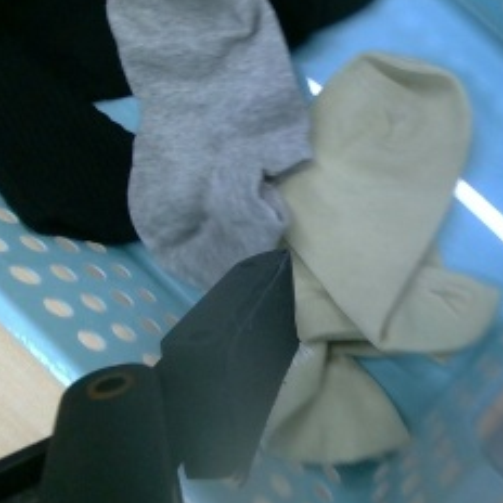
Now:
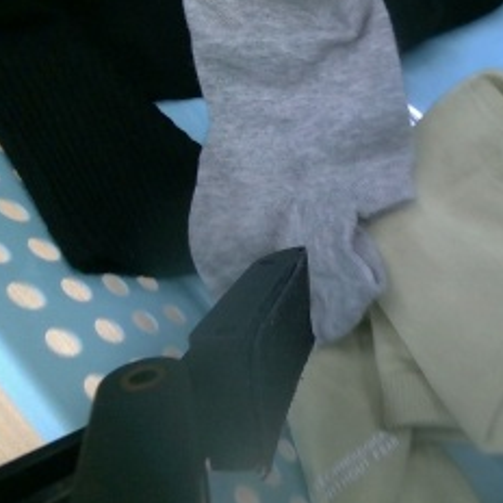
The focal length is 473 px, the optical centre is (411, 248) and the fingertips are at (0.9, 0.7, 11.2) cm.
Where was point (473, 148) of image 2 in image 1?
[358, 116]
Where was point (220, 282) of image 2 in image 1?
[158, 242]
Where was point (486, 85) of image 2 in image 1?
[365, 65]
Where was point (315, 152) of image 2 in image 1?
[227, 128]
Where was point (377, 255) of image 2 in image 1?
[282, 202]
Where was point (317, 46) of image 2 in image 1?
[220, 43]
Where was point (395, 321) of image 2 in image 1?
[304, 256]
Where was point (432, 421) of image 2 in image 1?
[340, 333]
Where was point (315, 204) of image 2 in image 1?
[230, 169]
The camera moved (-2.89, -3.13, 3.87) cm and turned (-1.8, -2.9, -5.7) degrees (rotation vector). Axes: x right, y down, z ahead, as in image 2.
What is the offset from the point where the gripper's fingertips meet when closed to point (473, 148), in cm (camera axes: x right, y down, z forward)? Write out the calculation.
Same point in image 1: (358, 116)
Lens distortion: small
With the camera's turn undone = (358, 116) rotated by (1.8, 2.9, 5.7) degrees = (396, 97)
Disparity in x = 396 − 473 = -77 px
Pixels from centre = 396 − 411 = -15 px
Depth = (focal length × move right − pixels from centre × move ahead) ÷ disparity = (473 × (-2.89) − (-15) × 3.87) ÷ (-77) = (-1366.97 − (-58.05)) ÷ (-77) = -1308.92 ÷ (-77) = 17.0 cm
Right of the camera = (x − centre x) × depth ÷ focal length = (473 − 411) × 17.0 ÷ 473 = 2.2 cm
Down from the camera = (y − centre y) × depth ÷ focal length = (148 − 248) × 17.0 ÷ 473 = -3.6 cm
From the fingertips = (right, down, depth) − fingertips = (2.2, -3.6, 17.0) − (0.9, 0.7, 11.2) = (1.3, -4.3, 5.8) cm
Is that point where the fingertips would close? no
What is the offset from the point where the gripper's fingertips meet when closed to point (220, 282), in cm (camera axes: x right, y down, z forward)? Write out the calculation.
Same point in image 1: (158, 242)
Lens distortion: small
With the camera's turn undone = (158, 242) rotated by (1.8, 2.9, 5.7) degrees = (190, 204)
Disparity in y = 204 − 282 = -78 px
Pixels from centre = 204 − 248 = -44 px
Depth = (focal length × move down − pixels from centre × move ahead) ÷ disparity = (473 × (-3.13) − (-44) × 3.87) ÷ (-78) = (-1480.49 − (-170.28)) ÷ (-78) = -1310.21 ÷ (-78) = 16.8 cm
Right of the camera = (x − centre x) × depth ÷ focal length = (220 − 411) × 16.8 ÷ 473 = -6.8 cm
Down from the camera = (y − centre y) × depth ÷ focal length = (282 − 248) × 16.8 ÷ 473 = 1.2 cm
From the fingertips = (right, down, depth) − fingertips = (-6.8, 1.2, 16.8) − (0.9, 0.7, 11.2) = (-7.7, 0.5, 5.6) cm
Is that point where the fingertips would close? no
